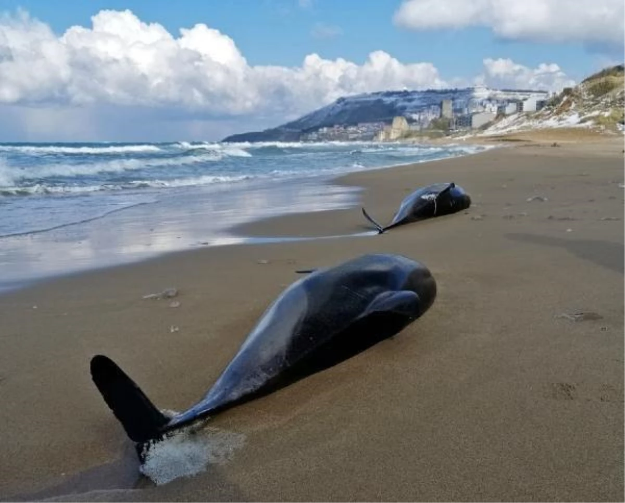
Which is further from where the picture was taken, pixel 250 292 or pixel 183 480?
pixel 250 292

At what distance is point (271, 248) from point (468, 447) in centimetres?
407

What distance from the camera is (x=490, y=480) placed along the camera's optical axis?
5.53 ft

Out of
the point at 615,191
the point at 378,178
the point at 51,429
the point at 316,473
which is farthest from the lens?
the point at 378,178

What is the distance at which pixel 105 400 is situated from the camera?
77.9 inches

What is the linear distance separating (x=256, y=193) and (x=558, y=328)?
10864 mm

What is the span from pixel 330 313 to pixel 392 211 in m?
6.24

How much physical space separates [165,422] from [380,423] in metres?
0.78

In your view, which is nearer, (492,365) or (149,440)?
(149,440)

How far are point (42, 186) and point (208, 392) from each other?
14989 mm

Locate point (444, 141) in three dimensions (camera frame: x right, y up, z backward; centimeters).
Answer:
(1763, 1464, -7569)

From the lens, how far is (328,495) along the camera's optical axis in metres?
1.68

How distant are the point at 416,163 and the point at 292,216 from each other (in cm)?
1374

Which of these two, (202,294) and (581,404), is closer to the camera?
(581,404)

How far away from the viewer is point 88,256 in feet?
19.4

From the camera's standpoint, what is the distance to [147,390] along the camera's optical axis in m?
2.52

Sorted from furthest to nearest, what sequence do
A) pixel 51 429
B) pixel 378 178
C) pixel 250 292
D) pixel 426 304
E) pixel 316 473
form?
pixel 378 178 > pixel 250 292 > pixel 426 304 > pixel 51 429 > pixel 316 473

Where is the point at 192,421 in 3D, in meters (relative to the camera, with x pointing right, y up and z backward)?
(-0.45, -0.64, -2.13)

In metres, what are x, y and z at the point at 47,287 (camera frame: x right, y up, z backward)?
(-2.10, -0.29, -4.50)

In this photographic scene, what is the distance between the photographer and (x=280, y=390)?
2379 millimetres

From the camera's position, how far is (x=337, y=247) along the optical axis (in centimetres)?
550

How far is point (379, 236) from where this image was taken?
6176 mm

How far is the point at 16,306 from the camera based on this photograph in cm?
395
